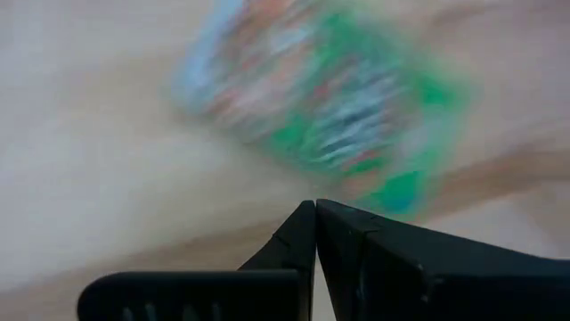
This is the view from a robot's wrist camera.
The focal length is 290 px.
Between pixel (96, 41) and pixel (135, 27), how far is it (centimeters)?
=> Somewhere around 2.2 cm.
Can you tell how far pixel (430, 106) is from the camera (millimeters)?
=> Roughly 206 mm from the viewpoint.
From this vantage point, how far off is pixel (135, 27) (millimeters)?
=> It's 159 mm away.
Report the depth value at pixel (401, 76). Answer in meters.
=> 0.202 m, roughly.
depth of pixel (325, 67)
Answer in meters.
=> Maybe 0.187 m.
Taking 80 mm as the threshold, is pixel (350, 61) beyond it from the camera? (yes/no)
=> yes
